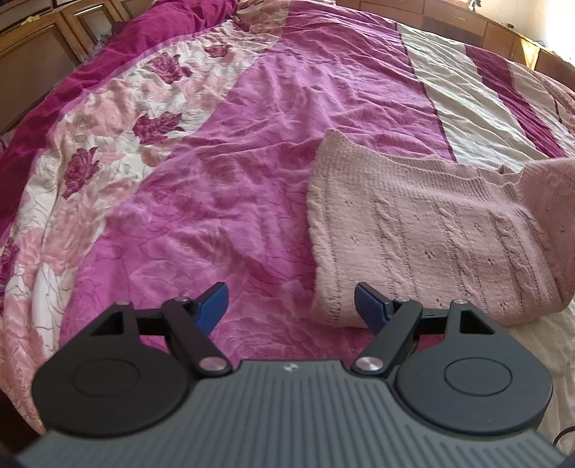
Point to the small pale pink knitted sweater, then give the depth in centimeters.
[413, 230], 25.1 cm
